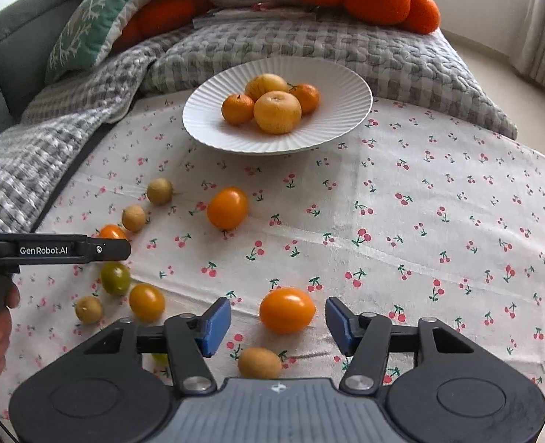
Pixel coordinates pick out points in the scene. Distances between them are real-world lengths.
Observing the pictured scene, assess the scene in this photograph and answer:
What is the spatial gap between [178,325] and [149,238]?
18.3 cm

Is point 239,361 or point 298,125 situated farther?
point 298,125

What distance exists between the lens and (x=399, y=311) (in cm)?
18.0

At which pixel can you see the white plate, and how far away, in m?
(339, 99), 0.289 m

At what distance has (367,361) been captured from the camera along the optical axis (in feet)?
0.21

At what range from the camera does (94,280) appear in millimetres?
226

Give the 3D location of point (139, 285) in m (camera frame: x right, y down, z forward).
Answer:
(-0.105, 0.049, 0.194)

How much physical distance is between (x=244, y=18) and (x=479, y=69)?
68.75 inches

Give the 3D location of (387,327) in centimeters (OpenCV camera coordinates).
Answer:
(3.9, 3.5, 8.1)

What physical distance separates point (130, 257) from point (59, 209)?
0.584ft

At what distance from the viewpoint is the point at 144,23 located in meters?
0.45

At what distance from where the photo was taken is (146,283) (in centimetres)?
21.8

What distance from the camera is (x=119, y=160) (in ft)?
1.07

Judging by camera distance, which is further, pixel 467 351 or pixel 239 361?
pixel 239 361

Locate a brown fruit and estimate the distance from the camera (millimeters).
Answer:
[259,362], 152 millimeters

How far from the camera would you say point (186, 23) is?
1.673 feet

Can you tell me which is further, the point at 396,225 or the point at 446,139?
the point at 446,139

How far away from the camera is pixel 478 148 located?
26.7 cm

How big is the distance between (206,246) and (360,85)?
0.24m
